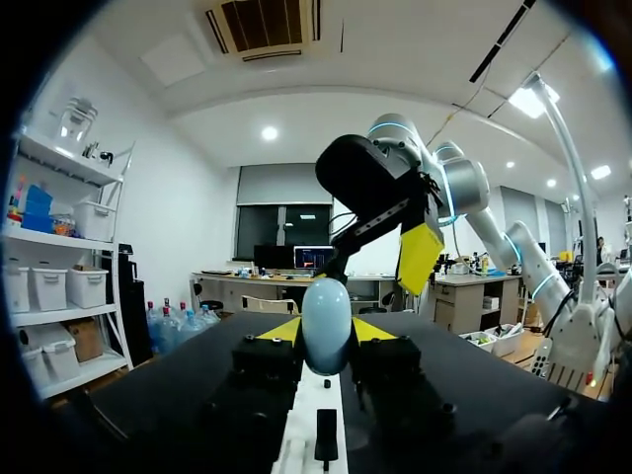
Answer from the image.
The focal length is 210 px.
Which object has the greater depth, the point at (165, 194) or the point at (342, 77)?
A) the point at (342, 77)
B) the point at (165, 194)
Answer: B
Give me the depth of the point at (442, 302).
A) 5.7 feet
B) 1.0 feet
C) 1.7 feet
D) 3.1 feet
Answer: A
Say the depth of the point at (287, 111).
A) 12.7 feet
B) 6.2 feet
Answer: B
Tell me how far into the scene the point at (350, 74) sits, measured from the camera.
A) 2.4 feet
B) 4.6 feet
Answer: B
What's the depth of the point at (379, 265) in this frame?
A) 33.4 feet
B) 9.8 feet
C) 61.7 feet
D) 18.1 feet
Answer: B
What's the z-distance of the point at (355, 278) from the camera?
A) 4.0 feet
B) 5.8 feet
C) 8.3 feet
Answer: C
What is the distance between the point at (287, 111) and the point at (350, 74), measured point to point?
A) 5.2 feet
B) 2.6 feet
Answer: B
